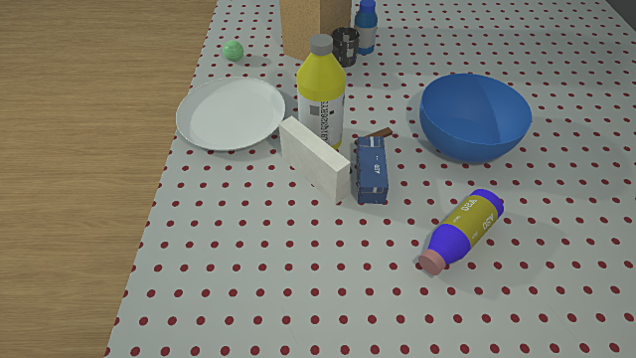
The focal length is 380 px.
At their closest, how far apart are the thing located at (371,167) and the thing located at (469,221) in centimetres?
8.0
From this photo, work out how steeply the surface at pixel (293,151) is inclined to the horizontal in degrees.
90
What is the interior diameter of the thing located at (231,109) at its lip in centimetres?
18.1
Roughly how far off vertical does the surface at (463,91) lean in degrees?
18
